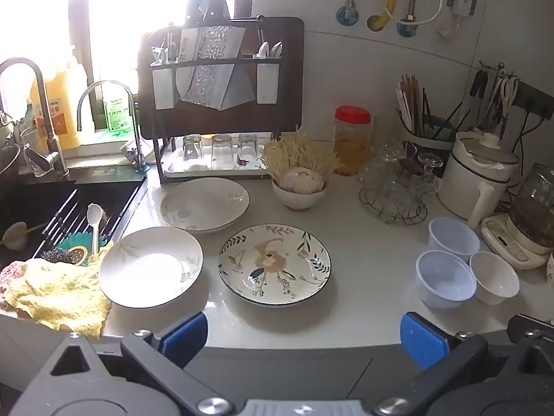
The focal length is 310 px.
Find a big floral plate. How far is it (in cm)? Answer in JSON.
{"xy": [276, 264], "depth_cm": 52.4}
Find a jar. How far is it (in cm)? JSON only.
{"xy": [351, 120], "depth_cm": 71.4}
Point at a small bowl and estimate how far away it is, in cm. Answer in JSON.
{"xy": [445, 283], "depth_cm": 53.8}
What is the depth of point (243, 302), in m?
0.47
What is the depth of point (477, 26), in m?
0.60
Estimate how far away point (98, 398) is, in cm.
5.4
